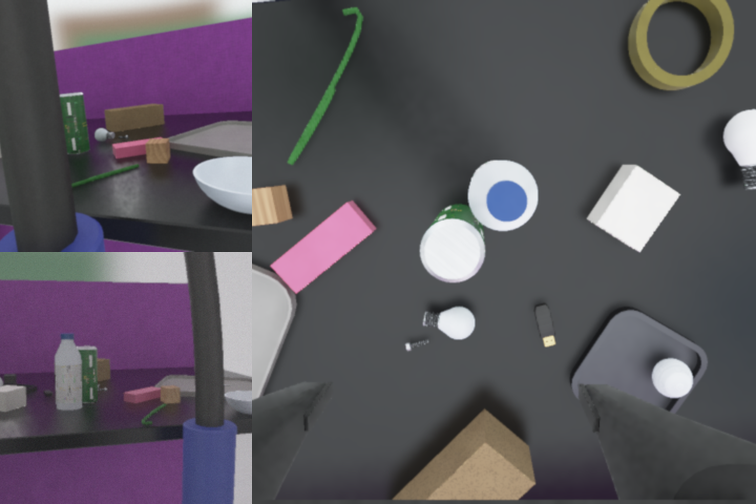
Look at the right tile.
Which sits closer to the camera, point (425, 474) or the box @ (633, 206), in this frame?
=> box @ (633, 206)
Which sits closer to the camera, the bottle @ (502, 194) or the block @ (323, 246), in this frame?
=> bottle
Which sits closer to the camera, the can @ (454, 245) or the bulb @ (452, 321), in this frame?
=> can
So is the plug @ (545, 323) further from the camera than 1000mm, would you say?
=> no
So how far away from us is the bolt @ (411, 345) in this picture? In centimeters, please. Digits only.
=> 51.5
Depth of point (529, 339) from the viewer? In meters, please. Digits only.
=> 0.528
